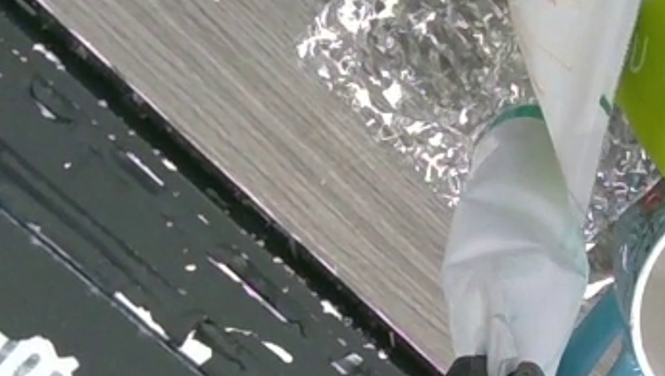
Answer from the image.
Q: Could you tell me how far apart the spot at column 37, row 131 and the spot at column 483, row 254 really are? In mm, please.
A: 253 mm
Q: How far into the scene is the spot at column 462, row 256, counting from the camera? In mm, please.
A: 141 mm
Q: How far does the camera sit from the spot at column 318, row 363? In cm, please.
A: 35.4 cm
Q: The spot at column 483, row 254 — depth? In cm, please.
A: 13.7 cm
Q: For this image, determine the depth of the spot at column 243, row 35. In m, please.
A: 0.328 m
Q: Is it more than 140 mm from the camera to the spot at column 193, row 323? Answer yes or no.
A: yes
